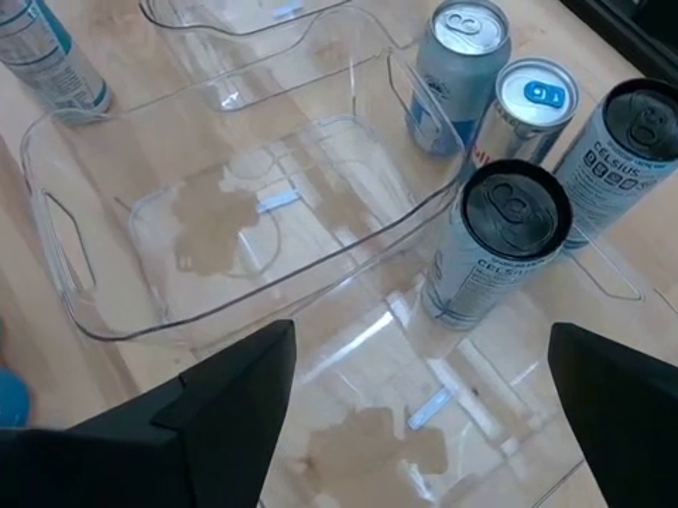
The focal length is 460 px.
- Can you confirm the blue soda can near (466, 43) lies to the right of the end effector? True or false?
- True
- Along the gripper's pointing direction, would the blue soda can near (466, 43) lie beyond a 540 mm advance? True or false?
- False
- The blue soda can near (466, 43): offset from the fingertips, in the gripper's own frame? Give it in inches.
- It's 1.8 in right, 3.3 in up and 9.4 in forward.
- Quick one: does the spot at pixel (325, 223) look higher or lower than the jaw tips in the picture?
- In the picture, the spot at pixel (325, 223) appears higher than the jaw tips.
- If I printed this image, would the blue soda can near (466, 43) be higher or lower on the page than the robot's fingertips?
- The blue soda can near (466, 43) is higher in the image.
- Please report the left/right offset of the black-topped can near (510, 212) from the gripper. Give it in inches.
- About 2.0 in right, I think.
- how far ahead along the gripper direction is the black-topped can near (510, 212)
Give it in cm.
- 12.0 cm forward.
